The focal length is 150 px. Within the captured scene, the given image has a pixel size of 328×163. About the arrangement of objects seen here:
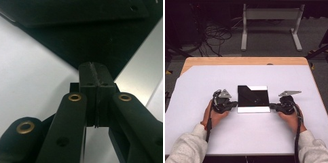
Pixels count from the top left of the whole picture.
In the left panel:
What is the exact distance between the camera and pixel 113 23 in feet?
0.44

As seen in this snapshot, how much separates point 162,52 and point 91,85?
0.10 meters

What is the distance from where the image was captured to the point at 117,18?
0.14 metres

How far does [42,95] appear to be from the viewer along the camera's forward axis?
109 millimetres

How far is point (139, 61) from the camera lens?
0.436ft

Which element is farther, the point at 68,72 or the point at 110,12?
the point at 110,12

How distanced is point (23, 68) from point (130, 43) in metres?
0.09

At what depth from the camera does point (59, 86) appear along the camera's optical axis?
113mm

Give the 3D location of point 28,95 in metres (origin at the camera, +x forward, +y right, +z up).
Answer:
(0.107, -0.038, -0.011)

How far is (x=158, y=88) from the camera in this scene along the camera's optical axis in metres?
0.12

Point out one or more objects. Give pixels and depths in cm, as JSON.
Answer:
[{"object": "black plate", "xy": [87, 41], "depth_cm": 12.1}, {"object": "silver strip", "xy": [155, 58], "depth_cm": 13.7}]

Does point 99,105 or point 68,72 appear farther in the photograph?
point 68,72

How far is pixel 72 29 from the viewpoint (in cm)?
12.3

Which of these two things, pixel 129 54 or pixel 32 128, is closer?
pixel 32 128

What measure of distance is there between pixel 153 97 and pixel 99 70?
5.7 cm

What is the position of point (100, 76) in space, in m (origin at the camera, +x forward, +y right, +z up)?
(0.086, 0.011, 0.003)

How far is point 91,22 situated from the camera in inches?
5.05

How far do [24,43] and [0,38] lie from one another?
0.82 inches
